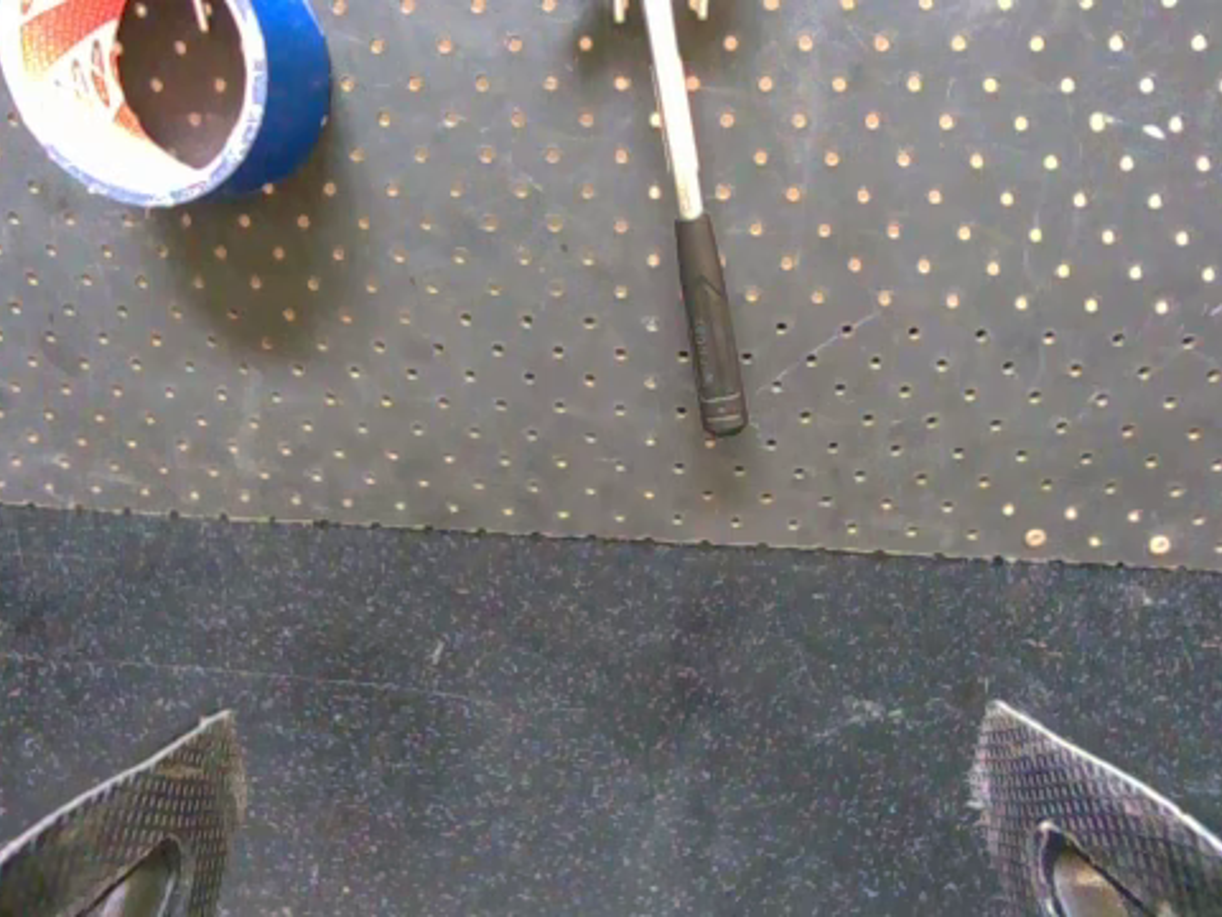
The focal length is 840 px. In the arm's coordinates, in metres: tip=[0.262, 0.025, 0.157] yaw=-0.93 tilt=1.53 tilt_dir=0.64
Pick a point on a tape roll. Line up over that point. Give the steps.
Tape roll: pixel (62, 54)
Going straight down, the gripper lands: below the image
Error right in the image ≈ -0.190 m
Error up in the image ≈ 0.237 m
Image right, in the arm's axes = (cos(yaw), sin(yaw)) = (cos(-0.93), sin(-0.93)) = (0.598, -0.802)
Image up, in the arm's axes = (-sin(yaw), cos(yaw)) = (0.802, 0.598)
Move = error right × image right + error up × image up = -0.190 × (0.598, -0.802) + 0.237 × (0.802, 0.598) = (0.076, 0.294) m
New position = tip + move = (0.262, 0.025) + (0.076, 0.294) = (0.338, 0.319) m
Distance to move = √(0.076² + 0.294²) = 0.304 m
Lined up to begin with (within 0.02 m)? 0.304 ≥ 0.02, so no
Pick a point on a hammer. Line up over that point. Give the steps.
Hammer: pixel (724, 406)
Going straight down, the gripper lands: below the image
Error right in the image ≈ 0.039 m
Error up in the image ≈ 0.221 m
Image right, in the arm's axes = (cos(yaw), sin(yaw)) = (cos(-0.93), sin(-0.93)) = (0.598, -0.802)
Image up, in the arm's axes = (-sin(yaw), cos(yaw)) = (0.802, 0.598)
Move = error right × image right + error up × image up = 0.039 × (0.598, -0.802) + 0.221 × (0.802, 0.598) = (0.201, 0.101) m
New position = tip + move = (0.262, 0.025) + (0.201, 0.101) = (0.463, 0.126) m
Distance to move = √(0.201² + 0.101²) = 0.225 m
Lined up to begin with (within 0.02 m)? 0.225 ≥ 0.02, so no
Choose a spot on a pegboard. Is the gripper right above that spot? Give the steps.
Pegboard: pixel (1067, 205)
Going straight down, the gripper lands: below the image
Error right in the image ≈ 0.160 m
Error up in the image ≈ 0.238 m
Image right, in the arm's axes = (cos(yaw), sin(yaw)) = (cos(-0.93), sin(-0.93)) = (0.598, -0.802)
Image up, in the arm's axes = (-sin(yaw), cos(yaw)) = (0.802, 0.598)
Move = error right × image right + error up × image up = 0.160 × (0.598, -0.802) + 0.238 × (0.802, 0.598) = (0.287, 0.014) m
New position = tip + move = (0.262, 0.025) + (0.287, 0.014) = (0.549, 0.039) m
Distance to move = √(0.287² + 0.014²) = 0.287 m
Lined up (within 0.02 m)? 0.287 ≥ 0.02, so no
